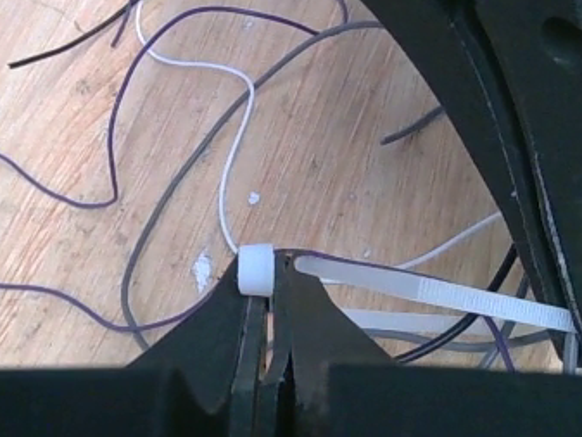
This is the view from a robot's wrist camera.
Input: What distance separates point x=194, y=211 from the camera?
Output: 27.9 cm
Input: Tell me how far into the scene point x=230, y=235 sits, measured from the camera.
Output: 26.8 cm
Input: Who's farther from the camera here, point x=436, y=230 or point x=506, y=180?
Output: point x=436, y=230
